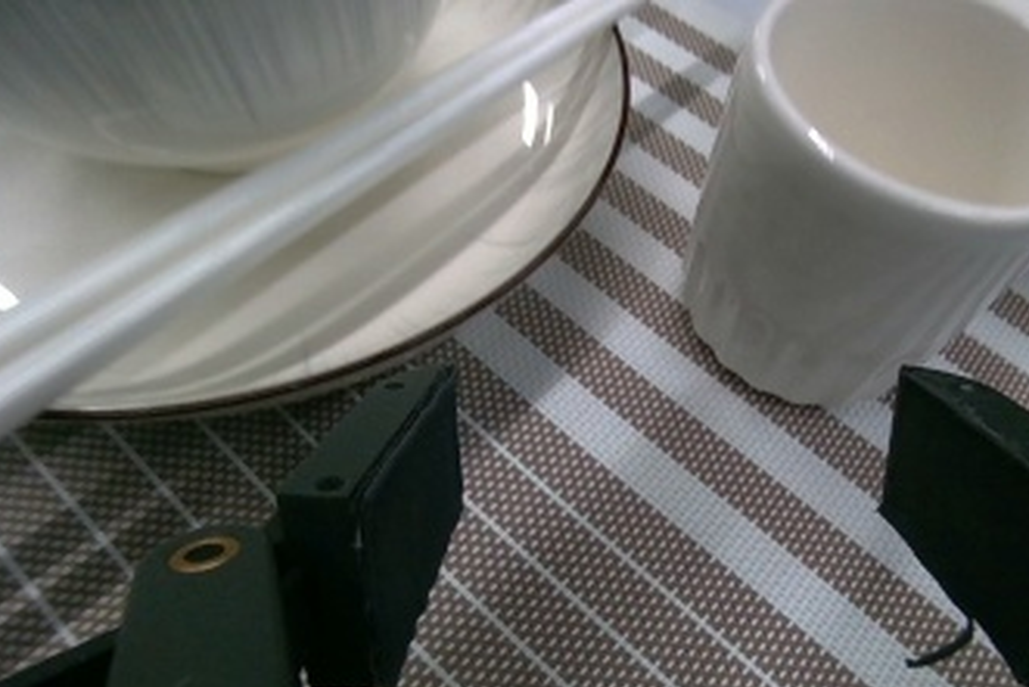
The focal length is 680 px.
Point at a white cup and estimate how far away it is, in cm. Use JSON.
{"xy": [915, 156], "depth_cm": 14.8}
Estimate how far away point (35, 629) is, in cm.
12.0
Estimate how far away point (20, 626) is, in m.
0.120
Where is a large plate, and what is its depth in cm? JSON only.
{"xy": [415, 256], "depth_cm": 15.8}
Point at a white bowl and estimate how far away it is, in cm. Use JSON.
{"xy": [197, 85], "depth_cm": 10.9}
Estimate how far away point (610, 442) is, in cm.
14.9
